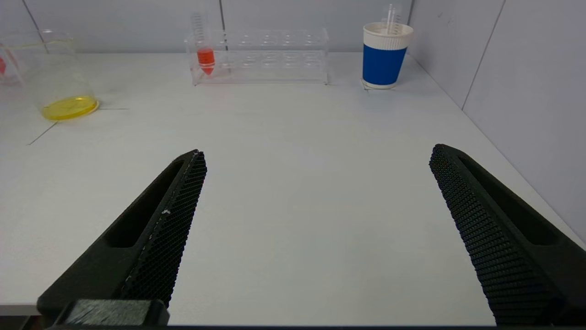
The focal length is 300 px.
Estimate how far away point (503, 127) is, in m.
0.359
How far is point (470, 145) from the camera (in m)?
0.378
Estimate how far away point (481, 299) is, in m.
0.220
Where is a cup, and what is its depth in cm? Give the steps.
Location: (385, 45)
Opposite edges: (387, 88), (388, 33)
Span in pixels = sqrt((388 - 387)**2 + (88 - 33)**2) = 55 px
Real span ~ 8.8 cm
Depth = focal length * real span / span in pixels = 300 * 8.8 / 55 = 48.0 cm
